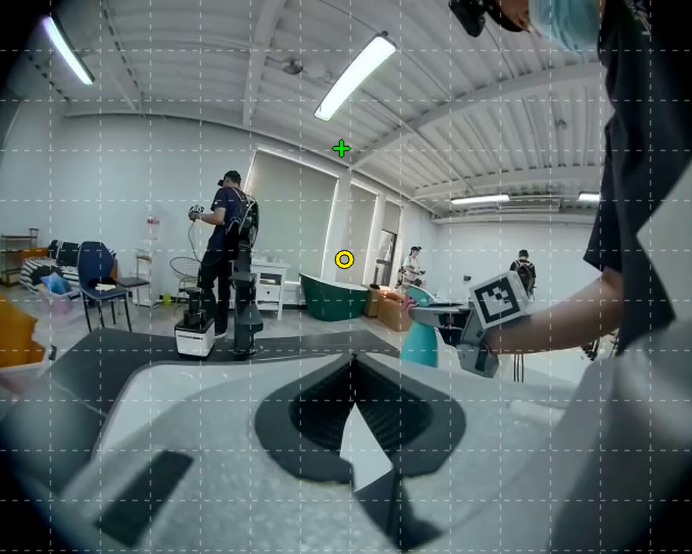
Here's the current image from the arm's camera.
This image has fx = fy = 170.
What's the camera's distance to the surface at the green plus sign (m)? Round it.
~2.7 m
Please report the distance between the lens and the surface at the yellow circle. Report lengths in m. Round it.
~3.5 m
